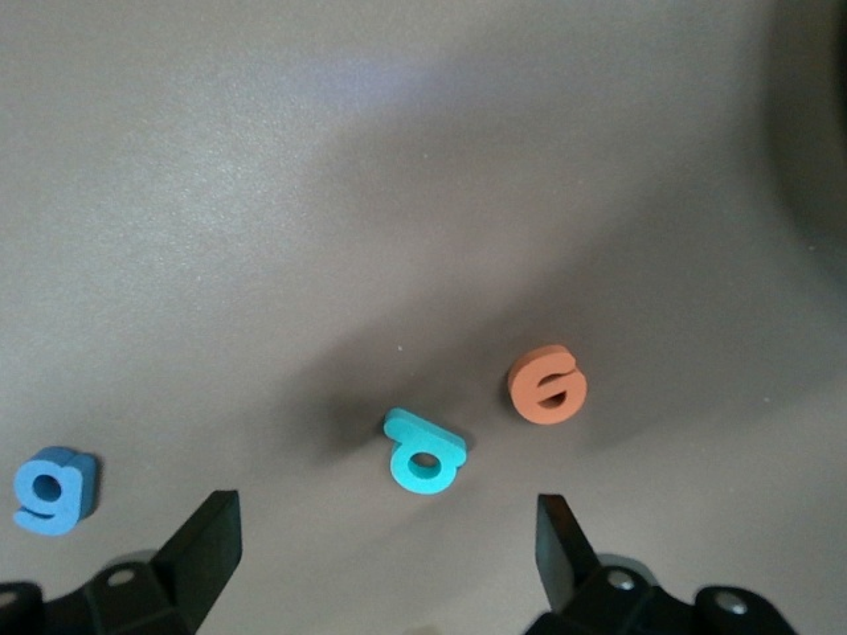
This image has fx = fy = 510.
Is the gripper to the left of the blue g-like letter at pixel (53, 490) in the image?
no
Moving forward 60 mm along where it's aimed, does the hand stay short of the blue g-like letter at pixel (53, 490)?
no
